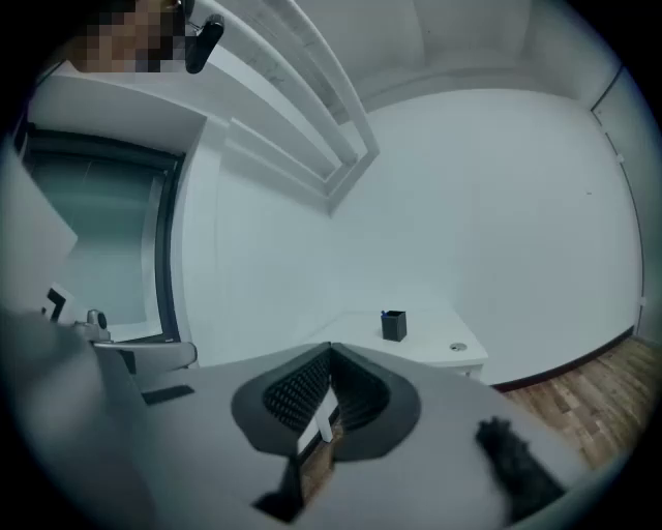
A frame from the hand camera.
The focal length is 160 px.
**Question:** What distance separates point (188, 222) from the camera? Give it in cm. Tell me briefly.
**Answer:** Roughly 39.8 centimetres from the viewpoint.

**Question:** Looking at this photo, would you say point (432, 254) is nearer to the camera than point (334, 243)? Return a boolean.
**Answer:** true

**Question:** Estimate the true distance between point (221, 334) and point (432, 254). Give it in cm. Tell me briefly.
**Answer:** Roughly 118.5 centimetres.

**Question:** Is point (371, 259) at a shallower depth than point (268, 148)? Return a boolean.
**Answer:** false

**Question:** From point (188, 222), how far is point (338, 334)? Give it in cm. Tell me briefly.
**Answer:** 86.4 centimetres

